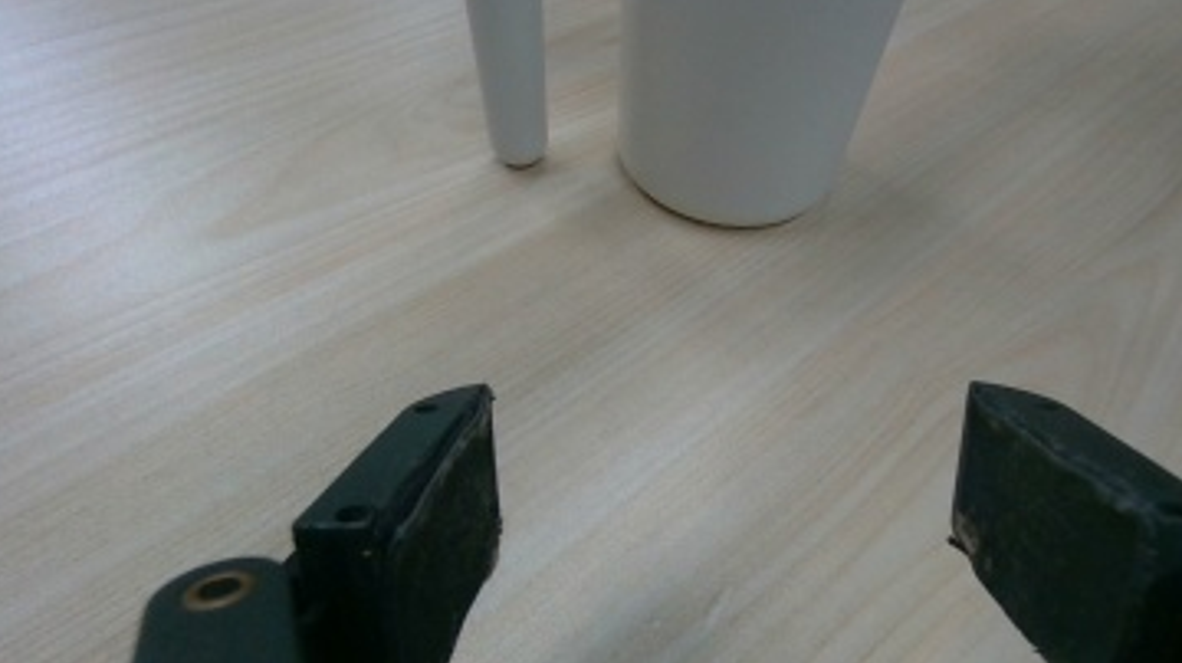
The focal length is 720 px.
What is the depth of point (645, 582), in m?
0.146
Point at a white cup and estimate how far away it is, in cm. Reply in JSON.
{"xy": [746, 57], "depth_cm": 17.1}
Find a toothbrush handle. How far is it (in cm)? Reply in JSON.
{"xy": [520, 103], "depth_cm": 20.0}
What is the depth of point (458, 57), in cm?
25.8
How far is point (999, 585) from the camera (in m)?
0.090
